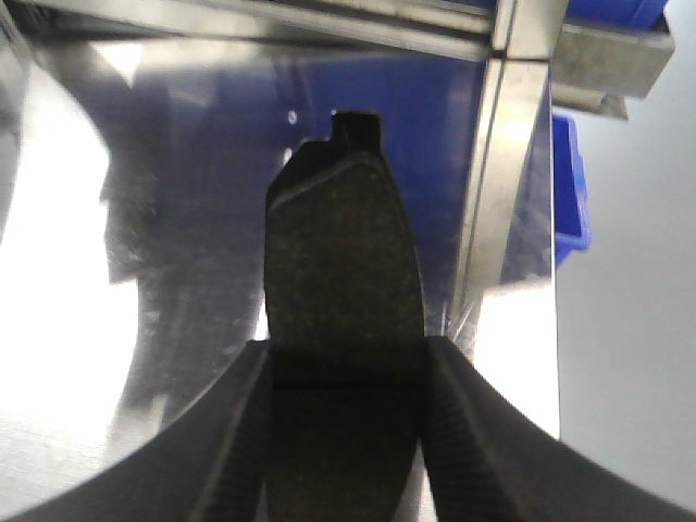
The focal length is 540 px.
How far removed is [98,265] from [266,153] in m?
0.18

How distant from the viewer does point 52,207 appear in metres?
0.47

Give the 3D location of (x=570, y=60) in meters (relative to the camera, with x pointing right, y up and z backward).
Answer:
(0.253, 0.209, -0.615)

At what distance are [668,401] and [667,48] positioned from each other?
0.83m

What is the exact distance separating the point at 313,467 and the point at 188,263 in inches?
12.87

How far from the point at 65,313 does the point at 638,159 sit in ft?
5.30

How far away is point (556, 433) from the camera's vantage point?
313 millimetres

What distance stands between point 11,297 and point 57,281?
0.03 m

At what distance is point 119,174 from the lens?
49.0 cm

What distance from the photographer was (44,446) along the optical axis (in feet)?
1.10

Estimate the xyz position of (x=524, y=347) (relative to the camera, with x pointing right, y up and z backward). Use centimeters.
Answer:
(11.9, -7.0, -36.3)

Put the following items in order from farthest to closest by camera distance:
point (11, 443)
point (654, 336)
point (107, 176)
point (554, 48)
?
point (654, 336) → point (554, 48) → point (107, 176) → point (11, 443)

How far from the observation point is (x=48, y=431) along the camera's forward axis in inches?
13.48

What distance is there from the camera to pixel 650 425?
110.5 cm

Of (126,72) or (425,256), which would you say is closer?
(425,256)

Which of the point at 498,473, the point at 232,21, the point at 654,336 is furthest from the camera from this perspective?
the point at 654,336

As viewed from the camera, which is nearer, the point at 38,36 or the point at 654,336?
the point at 38,36

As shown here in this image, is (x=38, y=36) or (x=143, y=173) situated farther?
(x=38, y=36)

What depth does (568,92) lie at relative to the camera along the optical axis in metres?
0.69

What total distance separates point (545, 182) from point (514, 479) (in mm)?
430

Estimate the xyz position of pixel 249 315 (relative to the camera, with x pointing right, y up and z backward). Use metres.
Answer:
(-0.071, -0.052, -0.388)

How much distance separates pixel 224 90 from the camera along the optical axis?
0.57 m

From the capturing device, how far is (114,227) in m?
0.45
